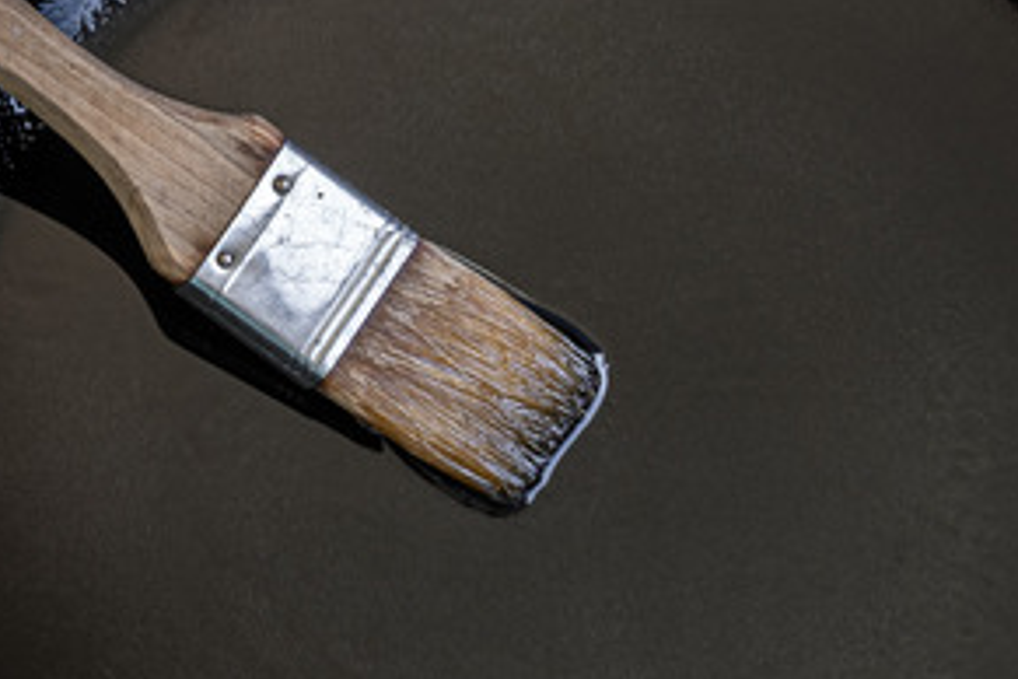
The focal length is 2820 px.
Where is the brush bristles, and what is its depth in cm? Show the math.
Location: (467, 379)
Endpoints: (372, 316), (568, 446)
Apparent span = sqrt((568 - 372)**2 + (446 - 316)**2) = 235 px
Physical span ~ 4.2 cm
Depth = focal length * physical span / apparent span = 2820 * 4.2 / 235 = 50.4 cm
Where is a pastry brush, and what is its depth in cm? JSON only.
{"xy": [138, 138], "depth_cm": 49.7}
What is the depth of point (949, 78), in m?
0.538
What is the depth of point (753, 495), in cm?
52.6
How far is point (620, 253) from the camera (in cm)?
53.2
